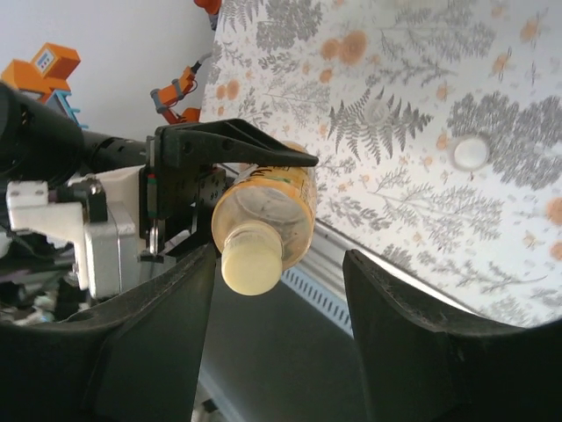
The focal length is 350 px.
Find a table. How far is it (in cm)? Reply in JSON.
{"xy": [395, 53], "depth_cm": 44.6}
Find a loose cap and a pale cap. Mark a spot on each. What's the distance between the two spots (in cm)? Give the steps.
Loose cap: pixel (471, 151), depth ≈ 38.6 cm
Pale cap: pixel (251, 262), depth ≈ 16.4 cm
Gap across the image ≈ 24.5 cm
Depth gap = 38.6 - 16.4 = 22.2 cm
Straight-line distance = sqrt(gap across the image^2 + depth gap^2) = sqrt(24.5^2 + 22.2^2) = 33.1 cm
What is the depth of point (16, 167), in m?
0.207
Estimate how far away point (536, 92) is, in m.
0.342
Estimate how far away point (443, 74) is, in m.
0.404
